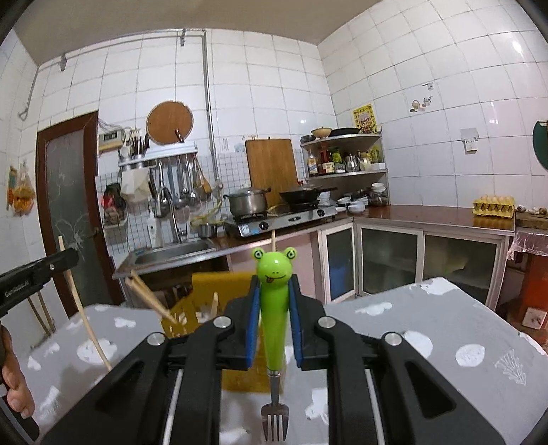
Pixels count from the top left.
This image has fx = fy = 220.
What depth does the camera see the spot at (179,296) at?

142.6 cm

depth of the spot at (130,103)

124.3 cm

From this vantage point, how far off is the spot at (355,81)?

174.0 cm

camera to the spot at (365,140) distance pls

175.8 cm

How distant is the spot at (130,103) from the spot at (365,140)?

201.9 cm

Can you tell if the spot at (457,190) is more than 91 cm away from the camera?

yes

